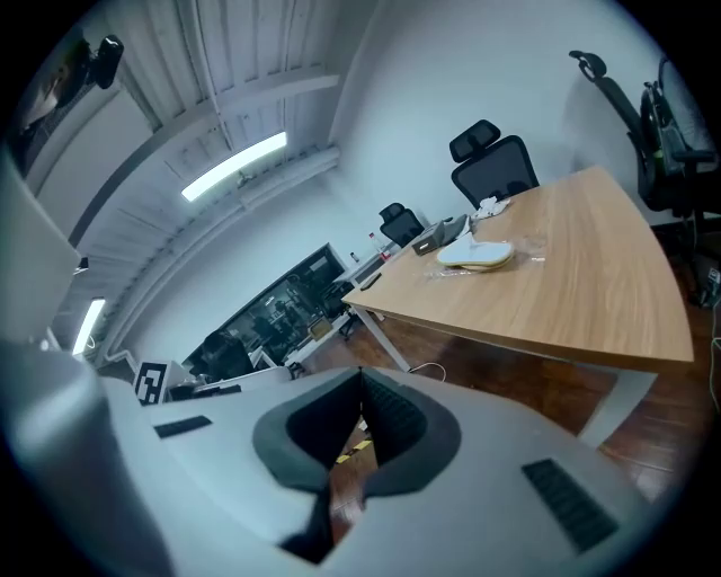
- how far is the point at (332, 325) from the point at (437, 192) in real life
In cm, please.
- Approximately 260.2 centimetres.
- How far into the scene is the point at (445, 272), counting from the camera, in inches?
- Approximately 18.5 inches.
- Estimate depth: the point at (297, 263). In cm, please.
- Approximately 287.7 centimetres.
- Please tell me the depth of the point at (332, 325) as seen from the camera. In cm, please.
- Approximately 302.4 centimetres.
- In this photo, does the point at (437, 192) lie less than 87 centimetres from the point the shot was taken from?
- Nope.
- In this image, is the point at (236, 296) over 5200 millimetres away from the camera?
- Nope.
